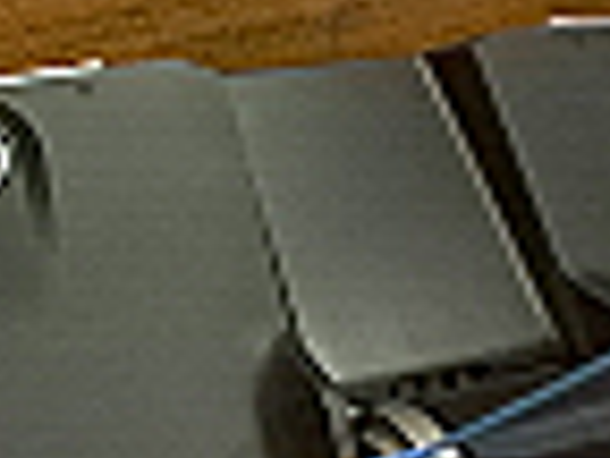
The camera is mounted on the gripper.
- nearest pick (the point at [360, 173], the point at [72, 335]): the point at [72, 335]
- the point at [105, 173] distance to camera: 451 mm
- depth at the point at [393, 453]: 362 mm
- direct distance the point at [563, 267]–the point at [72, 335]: 319 mm
